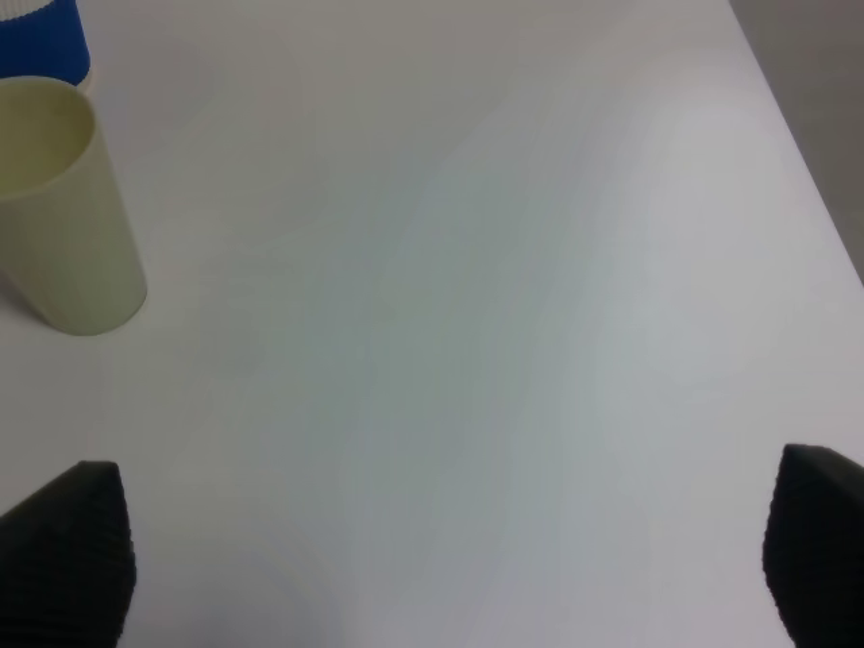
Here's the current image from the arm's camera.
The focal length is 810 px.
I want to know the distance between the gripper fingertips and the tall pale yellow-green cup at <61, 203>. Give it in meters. approximately 0.262 meters
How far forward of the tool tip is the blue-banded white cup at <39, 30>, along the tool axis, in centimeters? approximately 36.0 centimeters
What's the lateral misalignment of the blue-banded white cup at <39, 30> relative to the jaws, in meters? left 0.208 meters
